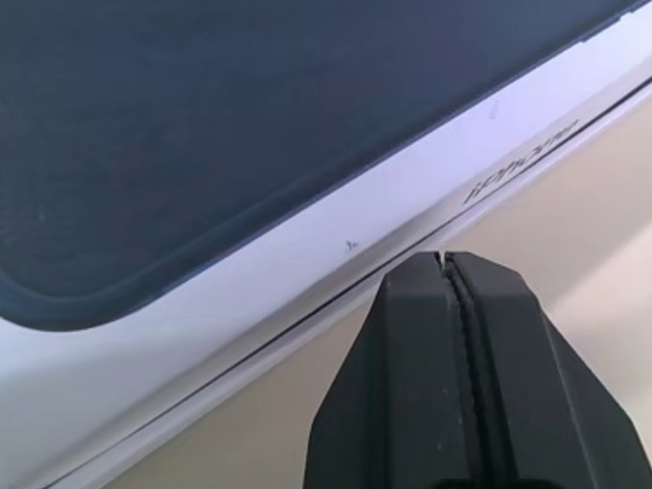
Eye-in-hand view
Query: What is the depth value of the surface at x=647, y=313 (centimetres)?
Result: That's 12.7 cm.
Query: Judge whether the surface at x=497, y=192 lies more than 9 cm away from the camera. True or false?
Result: True
Query: please estimate depth for the surface at x=377, y=107
(in centimetres)
Result: 9.5 cm from the camera.
Query: How far back from the lens is the surface at x=289, y=159 (centimetres)?
Result: Roughly 8.9 cm from the viewpoint.
